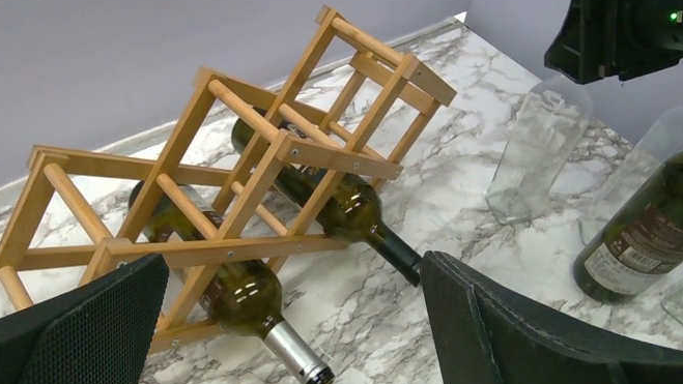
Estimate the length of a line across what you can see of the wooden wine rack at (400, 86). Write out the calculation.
True span ≈ 44.7 cm
Edge pixels: (10, 296), (447, 84)
Span in pixels = √((447 - 10)² + (296 - 84)²) = 486 px
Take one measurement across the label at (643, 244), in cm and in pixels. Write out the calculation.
True span ≈ 6.4 cm
Edge pixels: (627, 225), (667, 273)
Span in pixels = √((667 - 627)² + (273 - 225)²) = 62 px
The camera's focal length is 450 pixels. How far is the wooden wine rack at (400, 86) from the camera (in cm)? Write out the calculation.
Depth = focal length · true span / span in pixels = 450 · 44.7 / 486 = 41.4 cm
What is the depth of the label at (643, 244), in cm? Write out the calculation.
Depth = focal length · true span / span in pixels = 450 · 6.4 / 62 = 46.5 cm
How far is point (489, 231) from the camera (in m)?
0.58
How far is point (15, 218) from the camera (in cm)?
35.7
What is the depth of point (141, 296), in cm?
12.7
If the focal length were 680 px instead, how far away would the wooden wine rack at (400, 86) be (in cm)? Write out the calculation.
Depth = focal length · true span / span in pixels = 680 · 44.7 / 486 = 62.5 cm
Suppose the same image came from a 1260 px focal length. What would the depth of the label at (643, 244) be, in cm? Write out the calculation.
Depth = focal length · true span / span in pixels = 1260 · 6.4 / 62 = 130.1 cm
